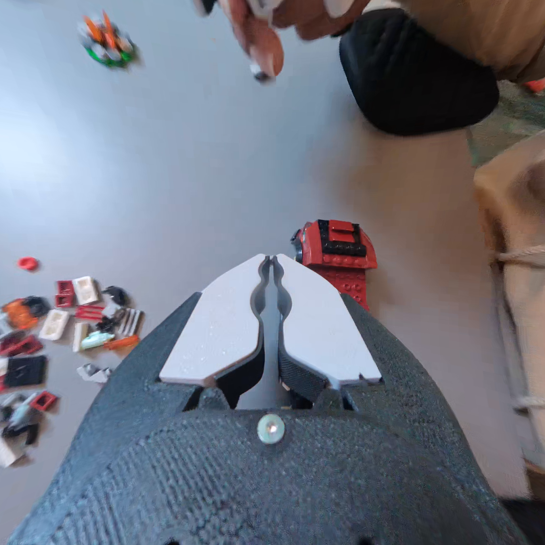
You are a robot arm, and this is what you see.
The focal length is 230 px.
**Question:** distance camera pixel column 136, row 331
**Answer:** It's about 14.7 centimetres away.

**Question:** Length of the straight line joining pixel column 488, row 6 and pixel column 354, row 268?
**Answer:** Around 24.8 centimetres, point to point.

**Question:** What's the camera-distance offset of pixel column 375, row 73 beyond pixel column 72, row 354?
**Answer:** Roughly 7.0 centimetres.

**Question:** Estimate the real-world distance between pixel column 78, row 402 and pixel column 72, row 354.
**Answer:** I get 2.8 centimetres.

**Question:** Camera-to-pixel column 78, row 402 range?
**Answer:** Its depth is about 13.4 centimetres.

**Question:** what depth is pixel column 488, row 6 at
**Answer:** Roughly 18.8 centimetres.

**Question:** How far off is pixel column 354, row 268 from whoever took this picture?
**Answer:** It's 16.3 centimetres away.

